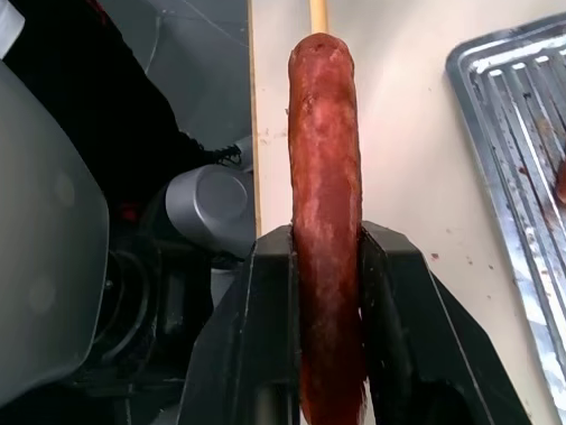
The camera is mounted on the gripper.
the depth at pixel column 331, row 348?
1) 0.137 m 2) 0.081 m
2)
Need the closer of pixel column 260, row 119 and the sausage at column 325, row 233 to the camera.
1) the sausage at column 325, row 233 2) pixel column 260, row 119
1)
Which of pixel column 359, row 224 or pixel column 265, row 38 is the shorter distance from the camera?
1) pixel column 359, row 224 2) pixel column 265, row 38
1)
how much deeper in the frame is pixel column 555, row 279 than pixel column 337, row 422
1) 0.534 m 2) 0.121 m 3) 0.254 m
2)
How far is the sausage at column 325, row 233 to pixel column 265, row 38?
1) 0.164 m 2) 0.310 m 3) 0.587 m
2)
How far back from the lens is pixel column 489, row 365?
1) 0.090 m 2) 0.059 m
2)
